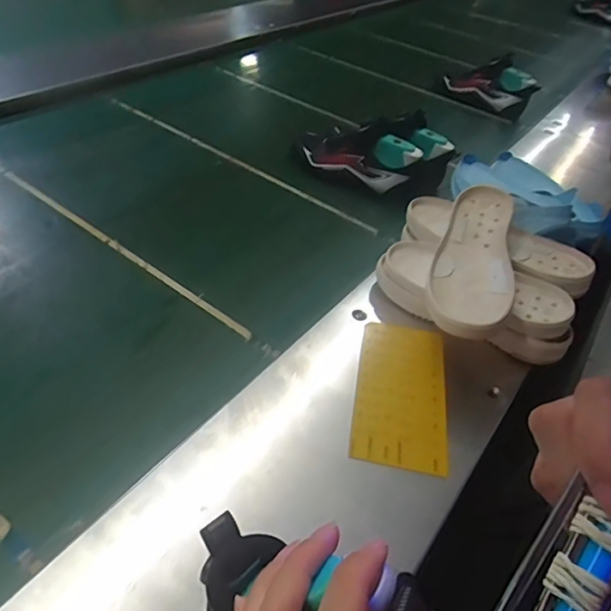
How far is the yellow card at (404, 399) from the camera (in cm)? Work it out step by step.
Edge pixels: (399, 326), (399, 468)
Real size ≈ 15.8 cm
Size in pixels = 468 − 326 = 142 px
Focal length ≈ 500 px
Depth = focal length × real size ÷ size in pixels = 500 × 15.8 ÷ 142 = 55.6 cm
